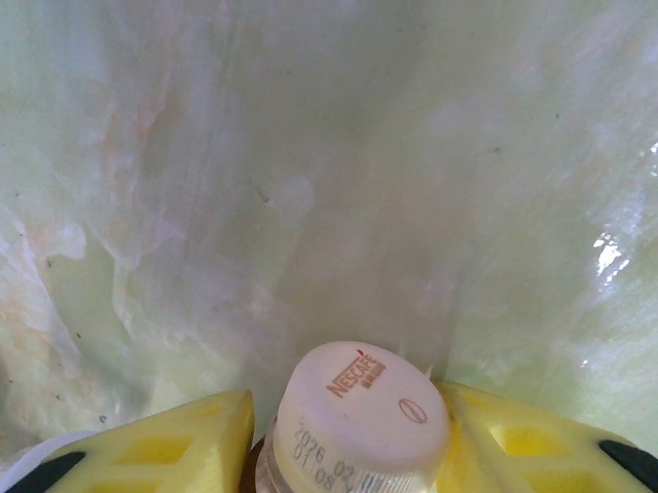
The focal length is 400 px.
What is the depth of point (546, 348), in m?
0.078
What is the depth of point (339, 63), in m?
0.067
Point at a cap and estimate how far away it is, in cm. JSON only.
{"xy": [364, 423], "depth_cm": 6.7}
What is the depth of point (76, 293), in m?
0.114
